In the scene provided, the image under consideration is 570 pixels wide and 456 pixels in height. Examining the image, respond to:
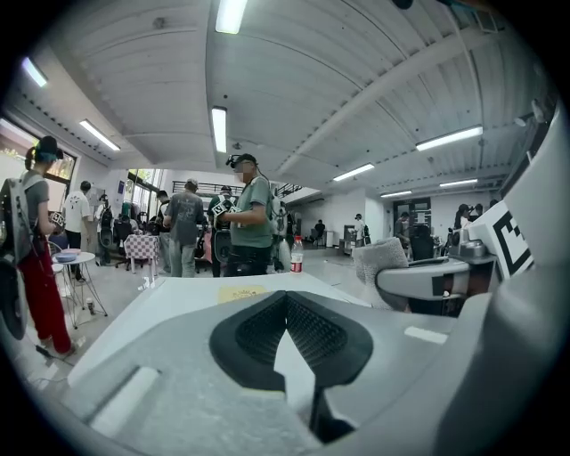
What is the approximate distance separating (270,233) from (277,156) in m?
2.95

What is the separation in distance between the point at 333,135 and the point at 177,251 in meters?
3.40

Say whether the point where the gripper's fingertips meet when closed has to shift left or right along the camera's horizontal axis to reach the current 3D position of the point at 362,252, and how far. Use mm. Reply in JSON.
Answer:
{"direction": "right", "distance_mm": 91}

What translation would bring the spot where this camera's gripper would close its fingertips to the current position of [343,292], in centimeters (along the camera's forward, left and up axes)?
(43.1, -25.8, -25.1)

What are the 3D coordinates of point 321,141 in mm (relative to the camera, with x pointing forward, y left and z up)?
(2583, -816, 1830)

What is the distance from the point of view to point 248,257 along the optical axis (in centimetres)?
106.5

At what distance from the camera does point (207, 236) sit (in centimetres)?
275.2

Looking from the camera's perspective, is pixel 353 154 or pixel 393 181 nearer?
pixel 353 154

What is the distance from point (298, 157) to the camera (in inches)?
125.31

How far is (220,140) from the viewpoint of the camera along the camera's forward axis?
206.4cm

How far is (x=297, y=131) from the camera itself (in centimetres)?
235.1

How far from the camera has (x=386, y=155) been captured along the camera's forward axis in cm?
267.9

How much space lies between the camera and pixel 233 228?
1111 mm

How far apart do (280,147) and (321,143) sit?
962mm

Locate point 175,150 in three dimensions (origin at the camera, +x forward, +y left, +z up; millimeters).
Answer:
(2632, 2794, 1943)

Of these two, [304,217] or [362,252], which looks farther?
[304,217]

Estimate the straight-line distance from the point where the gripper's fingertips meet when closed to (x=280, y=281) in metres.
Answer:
0.60

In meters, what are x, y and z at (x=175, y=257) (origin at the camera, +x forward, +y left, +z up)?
(1.521, 1.484, -0.447)

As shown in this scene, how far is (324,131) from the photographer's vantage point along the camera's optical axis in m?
2.10

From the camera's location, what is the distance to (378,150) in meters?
2.54

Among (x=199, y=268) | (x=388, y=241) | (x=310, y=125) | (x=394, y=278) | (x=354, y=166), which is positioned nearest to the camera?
(x=394, y=278)

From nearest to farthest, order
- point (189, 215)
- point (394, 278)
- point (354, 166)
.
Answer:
point (394, 278) < point (189, 215) < point (354, 166)

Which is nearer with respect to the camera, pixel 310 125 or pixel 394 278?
pixel 394 278

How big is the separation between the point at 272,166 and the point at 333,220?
3448mm

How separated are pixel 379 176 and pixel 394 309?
204.10 inches

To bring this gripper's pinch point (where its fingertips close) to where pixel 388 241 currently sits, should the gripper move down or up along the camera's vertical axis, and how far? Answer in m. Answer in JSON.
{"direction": "up", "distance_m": 0.033}

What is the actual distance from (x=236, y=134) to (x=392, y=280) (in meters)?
3.22
